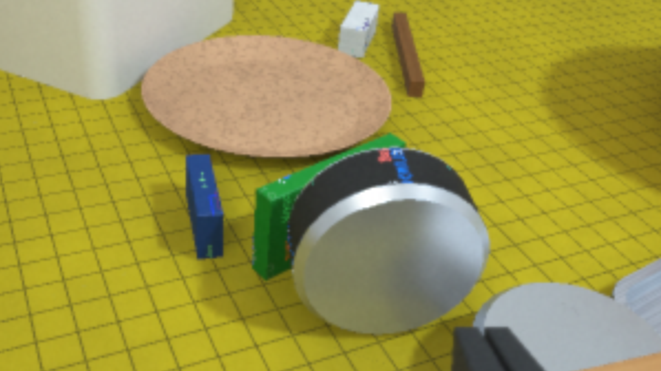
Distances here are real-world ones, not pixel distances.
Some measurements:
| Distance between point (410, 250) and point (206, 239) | 4.3 inches |
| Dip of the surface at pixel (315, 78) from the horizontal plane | 2 degrees |
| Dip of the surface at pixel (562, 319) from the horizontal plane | 0 degrees |
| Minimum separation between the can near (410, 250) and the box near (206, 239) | 1.6 inches |
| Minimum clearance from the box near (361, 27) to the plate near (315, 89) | 0.7 inches |
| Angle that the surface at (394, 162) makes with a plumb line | 87 degrees |
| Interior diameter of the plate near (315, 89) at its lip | 6.4 inches |
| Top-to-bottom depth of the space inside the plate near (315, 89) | 0.4 inches |
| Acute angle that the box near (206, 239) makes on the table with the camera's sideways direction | 75 degrees |
